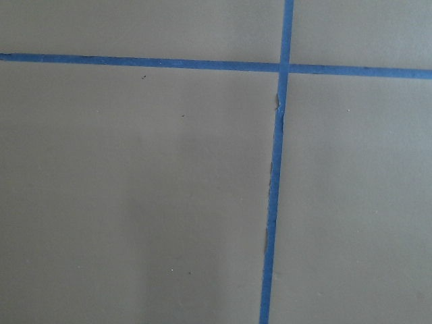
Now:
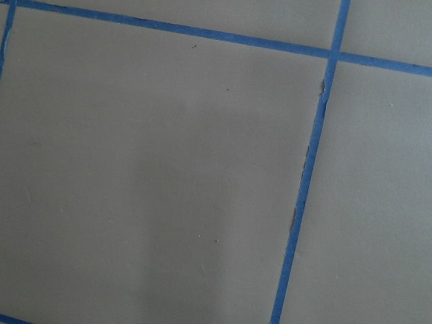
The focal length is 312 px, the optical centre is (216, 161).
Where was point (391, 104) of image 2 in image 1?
[348, 110]
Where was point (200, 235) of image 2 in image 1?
[173, 269]
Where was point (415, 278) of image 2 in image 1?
[399, 285]
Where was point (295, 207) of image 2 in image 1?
[267, 227]
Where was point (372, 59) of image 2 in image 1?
[322, 67]
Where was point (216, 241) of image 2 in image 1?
[191, 273]
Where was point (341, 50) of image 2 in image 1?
[290, 62]
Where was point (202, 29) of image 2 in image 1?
[149, 58]
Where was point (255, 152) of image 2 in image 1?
[218, 176]
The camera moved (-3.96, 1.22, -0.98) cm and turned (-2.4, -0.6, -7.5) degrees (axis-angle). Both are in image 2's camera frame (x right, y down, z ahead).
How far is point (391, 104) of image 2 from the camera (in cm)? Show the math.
Match in image 1: (348, 110)
Lens distortion: small
Without the rotation = (348, 110) rotated by (2.4, 0.6, 7.5) degrees = (359, 114)
Disparity in x = 359 − 391 = -32 px
Pixels from centre = 359 − 216 = 143 px
Depth = (focal length × move right − pixels from centre × move ahead) / disparity = (312 × (-3.96) − 143 × (-0.98)) / (-32) = (-1235.52 − (-140.14)) / (-32) = -1095.38 / (-32) = 34.2 cm
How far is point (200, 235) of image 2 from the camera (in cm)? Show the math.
Match in image 1: (173, 269)
Lens distortion: small
Without the rotation = (173, 269) rotated by (2.4, 0.6, 7.5) degrees = (164, 248)
Disparity in x = 164 − 200 = -36 px
Pixels from centre = 164 − 216 = -52 px
Depth = (focal length × move right − pixels from centre × move ahead) / disparity = (312 × (-3.96) − (-52) × (-0.98)) / (-36) = (-1235.52 − 50.96) / (-36) = -1286.48 / (-36) = 35.7 cm
